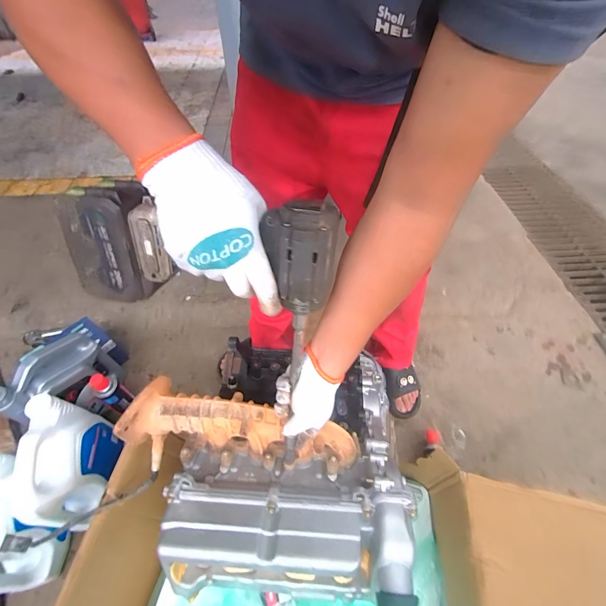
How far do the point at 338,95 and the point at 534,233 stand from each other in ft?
4.690

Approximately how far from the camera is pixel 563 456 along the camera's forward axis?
2.653 feet

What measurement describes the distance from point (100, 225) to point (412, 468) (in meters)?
0.706

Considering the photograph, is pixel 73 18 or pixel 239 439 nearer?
pixel 73 18

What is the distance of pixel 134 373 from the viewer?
39.52 inches

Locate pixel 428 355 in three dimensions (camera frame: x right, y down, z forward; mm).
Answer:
(414, 174, 1021)

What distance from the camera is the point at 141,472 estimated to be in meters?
0.541

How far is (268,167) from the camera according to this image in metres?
0.534

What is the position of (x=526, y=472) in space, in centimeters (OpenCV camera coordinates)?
(56.4, 42.7, 77.8)

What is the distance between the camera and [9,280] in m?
1.206

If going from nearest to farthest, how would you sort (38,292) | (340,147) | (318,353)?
(318,353), (340,147), (38,292)

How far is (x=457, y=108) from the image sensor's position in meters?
0.223

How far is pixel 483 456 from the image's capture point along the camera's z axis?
0.821 m

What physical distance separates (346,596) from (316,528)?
12.5 cm

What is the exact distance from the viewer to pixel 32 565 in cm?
65.1

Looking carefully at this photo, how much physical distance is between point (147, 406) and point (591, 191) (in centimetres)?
230.1

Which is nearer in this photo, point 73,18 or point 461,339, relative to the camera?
point 73,18

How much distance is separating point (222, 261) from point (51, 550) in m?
0.848

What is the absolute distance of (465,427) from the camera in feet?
2.844

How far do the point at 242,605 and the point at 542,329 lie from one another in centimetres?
116.0

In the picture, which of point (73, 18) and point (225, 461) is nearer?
point (73, 18)

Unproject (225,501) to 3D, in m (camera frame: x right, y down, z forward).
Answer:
(-0.121, 0.310, 0.482)

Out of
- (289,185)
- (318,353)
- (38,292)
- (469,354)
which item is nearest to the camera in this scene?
(318,353)
